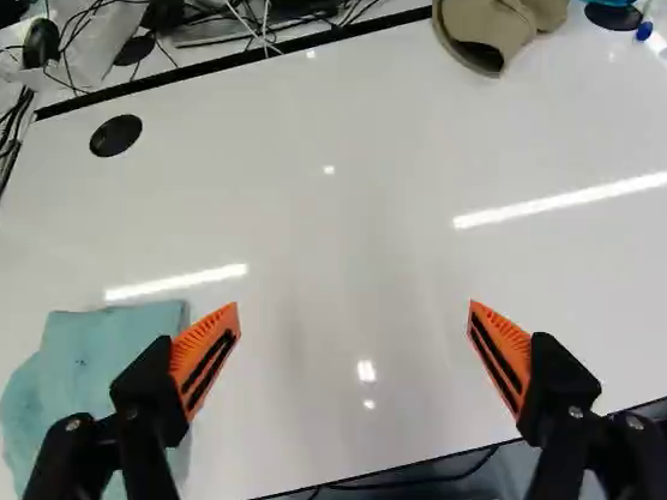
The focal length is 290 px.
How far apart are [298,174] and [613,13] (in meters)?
0.545

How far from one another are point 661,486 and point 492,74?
0.460 meters

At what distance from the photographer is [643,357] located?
0.229 metres

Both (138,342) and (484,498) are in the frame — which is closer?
(138,342)

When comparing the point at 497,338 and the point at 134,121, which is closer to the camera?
the point at 497,338

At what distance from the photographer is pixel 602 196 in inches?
11.43

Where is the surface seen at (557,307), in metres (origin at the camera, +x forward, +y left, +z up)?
(0.257, -0.209, -0.054)

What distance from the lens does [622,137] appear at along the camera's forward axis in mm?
313

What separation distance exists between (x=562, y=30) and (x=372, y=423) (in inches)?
23.26

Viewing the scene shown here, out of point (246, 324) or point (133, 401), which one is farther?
point (246, 324)

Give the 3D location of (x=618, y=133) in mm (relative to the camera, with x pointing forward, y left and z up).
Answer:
(316, -340, 139)

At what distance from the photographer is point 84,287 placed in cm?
34.9

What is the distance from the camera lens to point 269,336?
0.955 feet

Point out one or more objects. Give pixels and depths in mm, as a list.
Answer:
- towel (80,372): 277 mm

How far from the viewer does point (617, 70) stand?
35.2 centimetres

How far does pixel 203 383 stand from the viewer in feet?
0.475

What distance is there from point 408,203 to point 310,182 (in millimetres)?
125

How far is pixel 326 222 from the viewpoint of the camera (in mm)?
334
